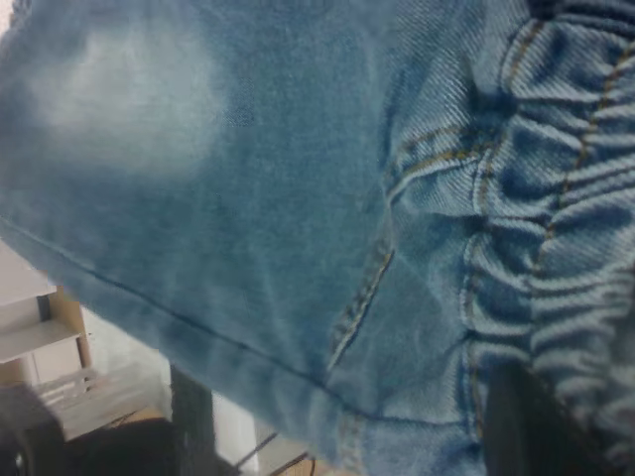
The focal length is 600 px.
the spot at (x=630, y=418) observed depth: 0.102m.
the spot at (x=544, y=428) camera distance: 0.097m.
point-to-point distance the spot at (x=630, y=418)–the spot at (x=544, y=428): 0.017m.
